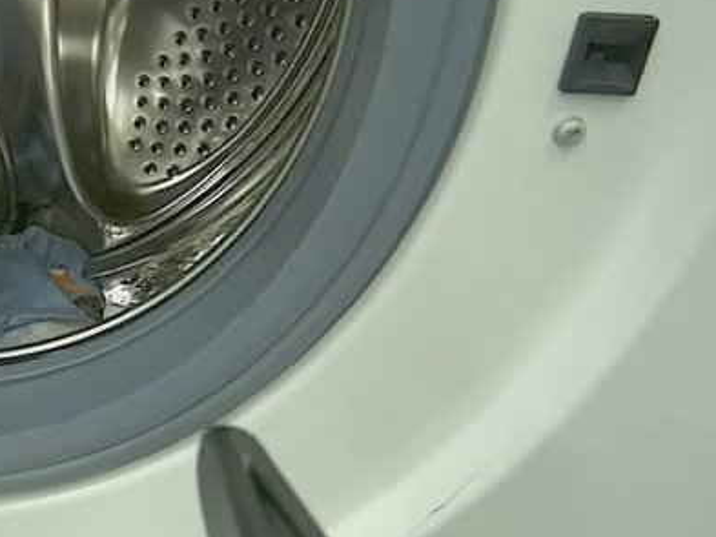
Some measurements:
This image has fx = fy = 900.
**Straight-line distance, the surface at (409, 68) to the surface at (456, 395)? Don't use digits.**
eleven centimetres

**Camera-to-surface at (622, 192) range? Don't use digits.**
twenty-nine centimetres

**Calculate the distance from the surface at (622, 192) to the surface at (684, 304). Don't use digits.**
four centimetres

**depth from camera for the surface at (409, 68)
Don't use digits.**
twenty-six centimetres

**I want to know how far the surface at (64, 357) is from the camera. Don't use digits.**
thirty-one centimetres

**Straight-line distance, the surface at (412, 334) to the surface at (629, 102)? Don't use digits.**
nine centimetres

